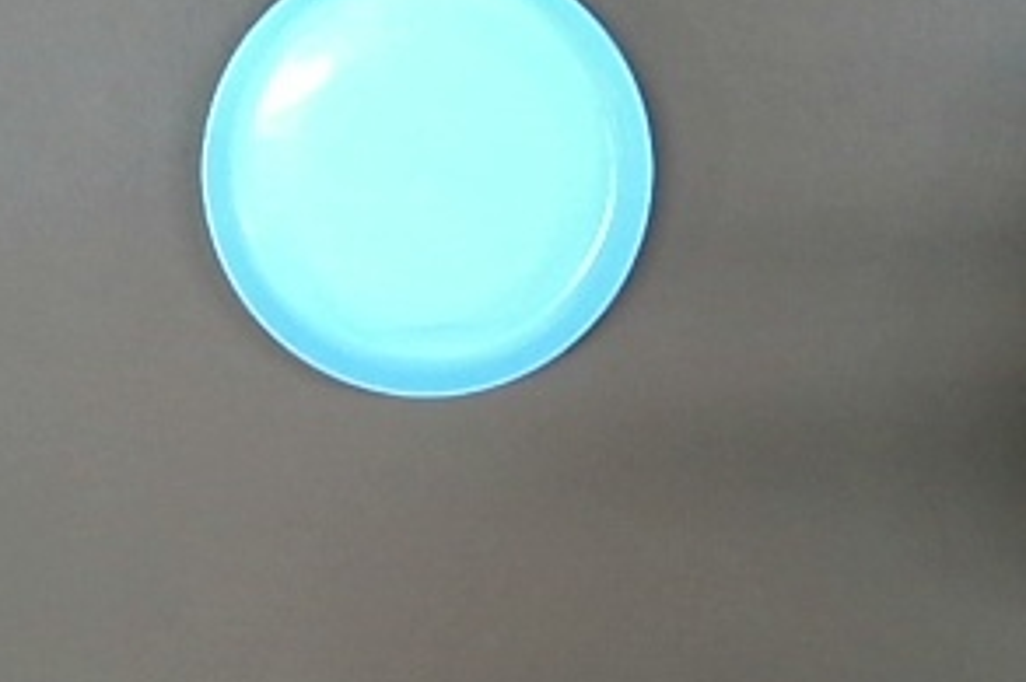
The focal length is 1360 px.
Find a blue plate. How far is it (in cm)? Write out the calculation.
Location: (428, 131)
Opposite edges: (204, 171), (653, 171)
Size in the image = 653 - 204 = 449 px
True size ≈ 18.6 cm
Depth = focal length × true size / size in the image = 1360 × 18.6 / 449 = 56.3 cm
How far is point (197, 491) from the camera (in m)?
0.601
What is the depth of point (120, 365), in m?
0.594
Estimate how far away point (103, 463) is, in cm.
60.1
